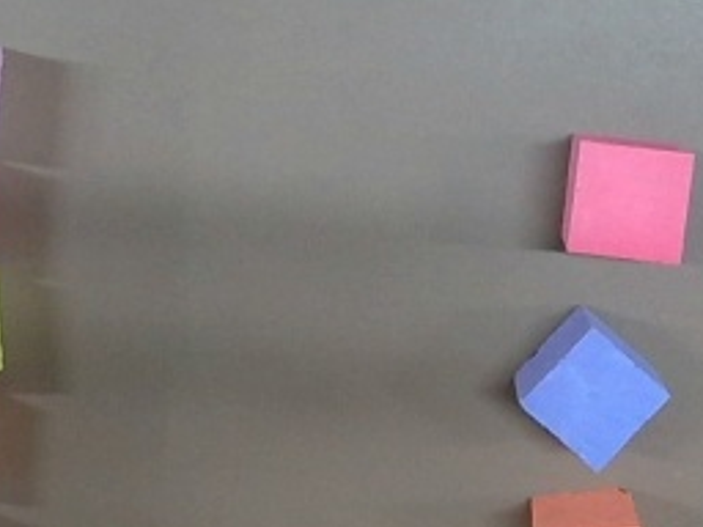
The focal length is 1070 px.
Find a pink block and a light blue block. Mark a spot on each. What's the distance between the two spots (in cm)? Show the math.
Pink block: at (627, 209), depth: about 54.9 cm
Light blue block: at (583, 388), depth: about 56.4 cm
Gap in the image plane: about 9.6 cm
Depth gap = 56.4 - 54.9 = 1.5 cm
Total distance = sqrt(gap in the image plane^2 + depth gap^2) = sqrt(9.6^2 + 1.5^2) = 9.7 cm
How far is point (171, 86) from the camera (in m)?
0.60
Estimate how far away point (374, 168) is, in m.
0.61
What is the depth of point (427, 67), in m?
0.60
